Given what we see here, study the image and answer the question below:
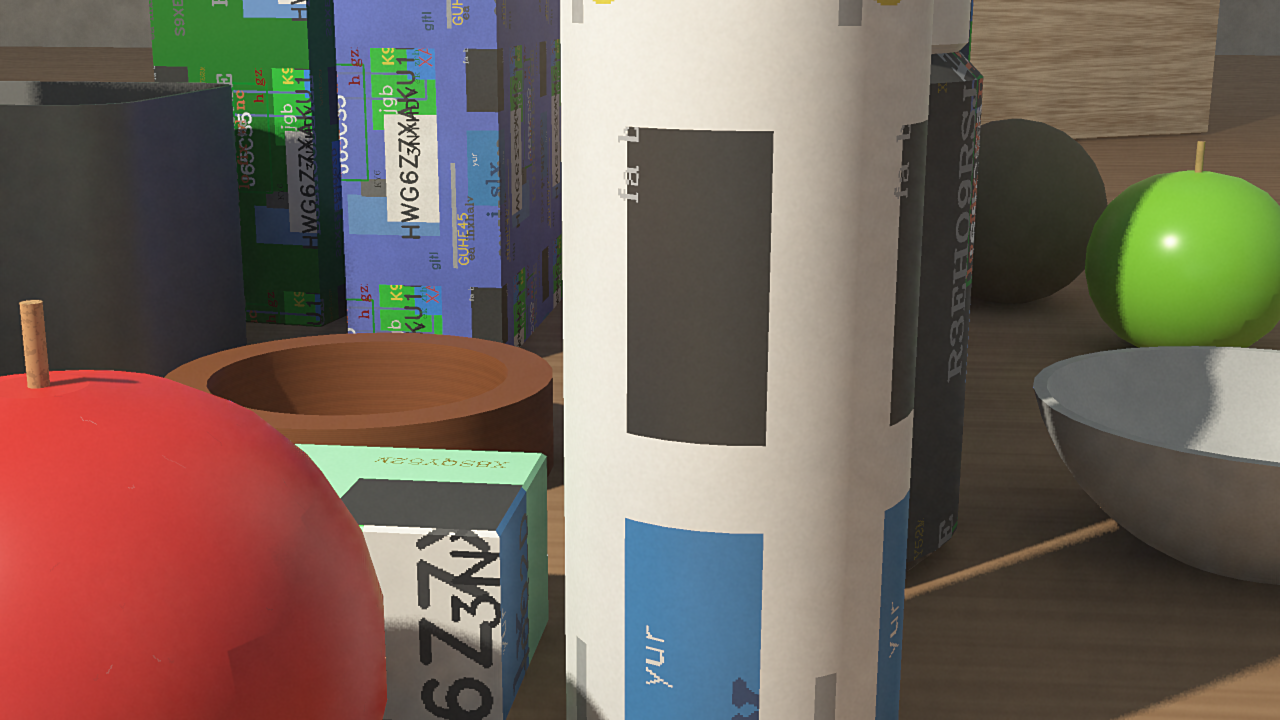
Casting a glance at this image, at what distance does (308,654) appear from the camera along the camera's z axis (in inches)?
6.60

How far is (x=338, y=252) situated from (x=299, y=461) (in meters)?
0.38

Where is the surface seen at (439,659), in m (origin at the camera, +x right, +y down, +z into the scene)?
(-0.033, 0.049, 0.246)

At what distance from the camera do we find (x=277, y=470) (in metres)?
0.18

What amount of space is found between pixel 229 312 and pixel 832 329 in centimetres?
34.0

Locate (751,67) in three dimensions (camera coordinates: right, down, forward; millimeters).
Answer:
(14, -37, 190)

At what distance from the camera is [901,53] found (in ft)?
0.65

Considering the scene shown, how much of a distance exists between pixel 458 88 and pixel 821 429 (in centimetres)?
29.1

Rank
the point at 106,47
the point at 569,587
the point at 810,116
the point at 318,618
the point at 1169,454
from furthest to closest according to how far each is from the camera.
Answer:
the point at 106,47
the point at 1169,454
the point at 569,587
the point at 810,116
the point at 318,618

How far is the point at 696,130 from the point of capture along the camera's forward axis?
19.3 cm

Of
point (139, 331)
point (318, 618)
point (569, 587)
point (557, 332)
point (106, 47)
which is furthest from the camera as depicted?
point (106, 47)

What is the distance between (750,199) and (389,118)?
0.977ft

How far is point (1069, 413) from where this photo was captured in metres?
0.31

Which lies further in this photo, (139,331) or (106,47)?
(106,47)

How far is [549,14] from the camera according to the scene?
21.59 inches

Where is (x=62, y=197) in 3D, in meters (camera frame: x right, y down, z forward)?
(-0.159, -0.045, 0.411)

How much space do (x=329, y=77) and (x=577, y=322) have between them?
1.166 ft

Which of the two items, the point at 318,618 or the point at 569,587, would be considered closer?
the point at 318,618

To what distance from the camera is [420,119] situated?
47.0 cm

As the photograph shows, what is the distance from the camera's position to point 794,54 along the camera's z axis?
0.623 feet

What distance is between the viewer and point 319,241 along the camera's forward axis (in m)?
0.54

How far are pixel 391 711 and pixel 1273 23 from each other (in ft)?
10.88

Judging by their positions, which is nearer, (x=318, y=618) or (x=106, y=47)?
(x=318, y=618)
